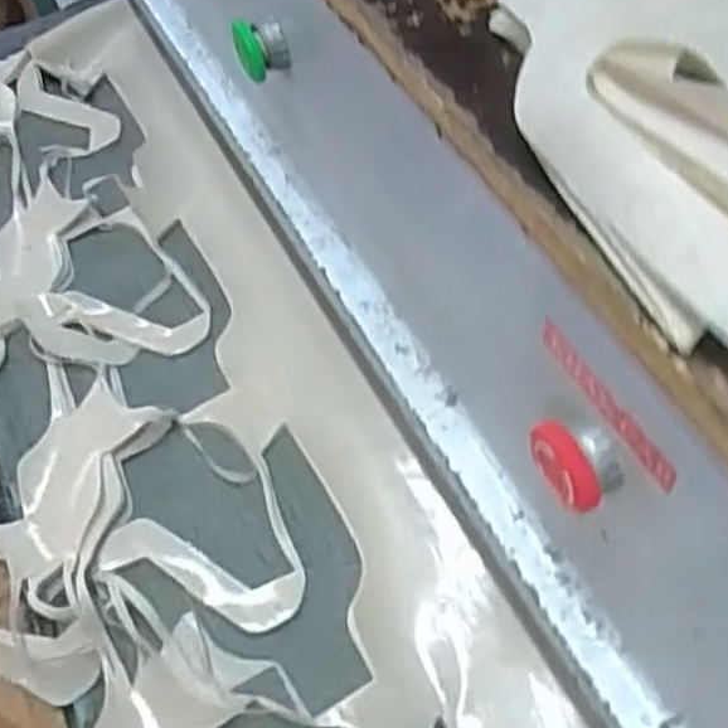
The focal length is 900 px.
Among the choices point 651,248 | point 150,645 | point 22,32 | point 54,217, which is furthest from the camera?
point 22,32

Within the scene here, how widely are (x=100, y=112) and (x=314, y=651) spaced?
572 mm

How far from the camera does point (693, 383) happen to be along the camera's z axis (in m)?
0.278

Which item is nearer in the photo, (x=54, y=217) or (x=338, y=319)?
(x=338, y=319)

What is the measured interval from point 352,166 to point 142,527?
0.941 feet

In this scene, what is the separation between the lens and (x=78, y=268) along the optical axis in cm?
75.2

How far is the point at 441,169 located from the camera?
0.630 metres

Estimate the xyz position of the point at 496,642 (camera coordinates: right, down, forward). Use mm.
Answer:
(79, 163, 546)

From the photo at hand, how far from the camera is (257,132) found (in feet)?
2.206

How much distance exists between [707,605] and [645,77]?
0.368 meters

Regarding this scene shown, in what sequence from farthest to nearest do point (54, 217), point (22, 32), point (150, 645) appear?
point (22, 32) → point (54, 217) → point (150, 645)

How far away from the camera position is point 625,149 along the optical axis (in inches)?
11.56

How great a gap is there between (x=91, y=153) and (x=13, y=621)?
0.449m

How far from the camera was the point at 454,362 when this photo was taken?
68.0 cm

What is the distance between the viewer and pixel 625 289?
29.6 centimetres

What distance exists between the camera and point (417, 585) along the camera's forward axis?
57.4 cm

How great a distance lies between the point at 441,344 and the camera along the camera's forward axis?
2.225 ft

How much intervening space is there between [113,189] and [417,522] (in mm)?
395

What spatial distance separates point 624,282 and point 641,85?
2.72 inches

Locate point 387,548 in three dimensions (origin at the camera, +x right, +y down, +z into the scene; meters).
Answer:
(0.016, 0.116, 0.590)

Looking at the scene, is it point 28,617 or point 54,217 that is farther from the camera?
point 54,217

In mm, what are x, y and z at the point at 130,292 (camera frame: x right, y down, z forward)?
(-189, -60, 731)
